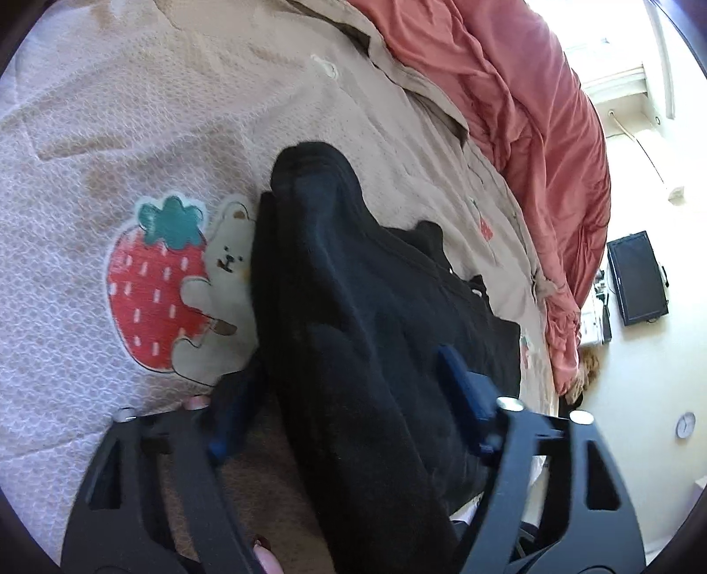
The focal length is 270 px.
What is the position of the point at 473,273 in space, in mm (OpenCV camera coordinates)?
(148, -11, 311)

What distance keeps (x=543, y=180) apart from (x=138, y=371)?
748 millimetres

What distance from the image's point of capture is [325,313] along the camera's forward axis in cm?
9.2

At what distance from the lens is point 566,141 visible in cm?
44.4

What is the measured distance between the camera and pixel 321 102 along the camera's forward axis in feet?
0.568

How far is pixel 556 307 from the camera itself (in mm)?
787

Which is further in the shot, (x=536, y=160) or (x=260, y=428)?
(x=536, y=160)

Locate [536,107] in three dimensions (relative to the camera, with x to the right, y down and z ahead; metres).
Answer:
(0.372, -0.355, 0.371)

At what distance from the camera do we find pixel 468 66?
1.028ft

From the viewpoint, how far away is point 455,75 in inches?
12.93

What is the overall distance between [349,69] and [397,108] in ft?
0.257

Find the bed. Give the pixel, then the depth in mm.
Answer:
(146, 133), 84 mm

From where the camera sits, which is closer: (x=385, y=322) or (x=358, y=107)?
(x=385, y=322)

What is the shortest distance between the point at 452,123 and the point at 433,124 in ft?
0.180

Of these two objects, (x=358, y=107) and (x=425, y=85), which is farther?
(x=425, y=85)

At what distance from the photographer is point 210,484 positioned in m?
0.043

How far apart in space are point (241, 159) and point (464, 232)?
275 millimetres

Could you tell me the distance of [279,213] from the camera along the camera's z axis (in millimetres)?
105
